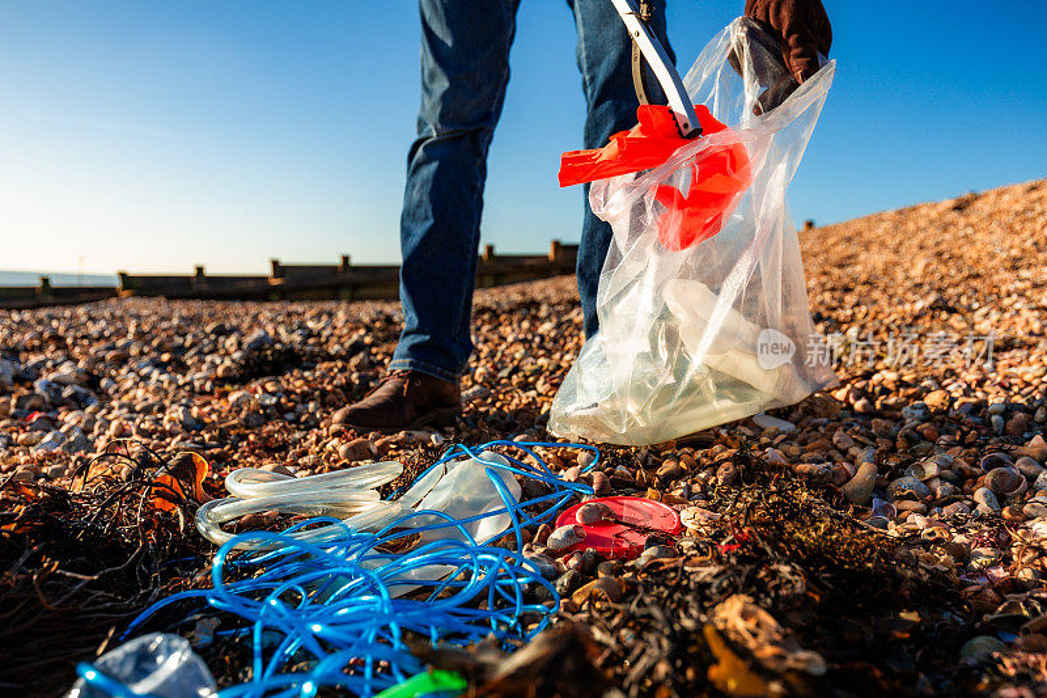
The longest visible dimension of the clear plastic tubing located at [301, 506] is 28.5 centimetres.
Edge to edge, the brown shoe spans 11.7 centimetres.
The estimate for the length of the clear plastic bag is 66.4 centimetres.
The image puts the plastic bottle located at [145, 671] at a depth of 66.7 centimetres.
